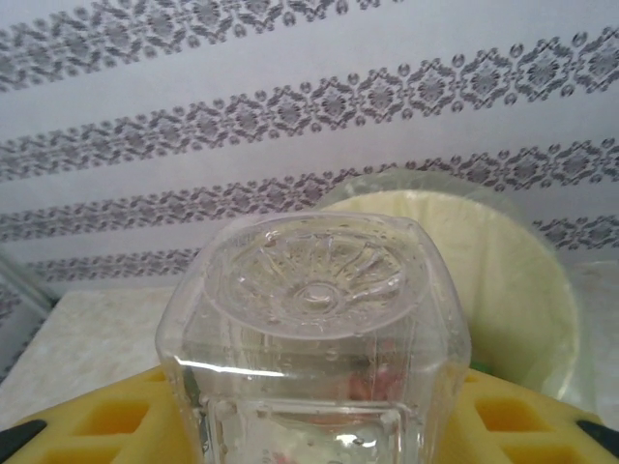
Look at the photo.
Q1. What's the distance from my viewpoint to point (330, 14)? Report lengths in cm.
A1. 41.2

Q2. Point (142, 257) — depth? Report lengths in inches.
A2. 29.7

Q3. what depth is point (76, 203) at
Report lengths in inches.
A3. 26.4

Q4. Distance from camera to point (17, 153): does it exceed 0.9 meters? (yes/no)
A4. No.

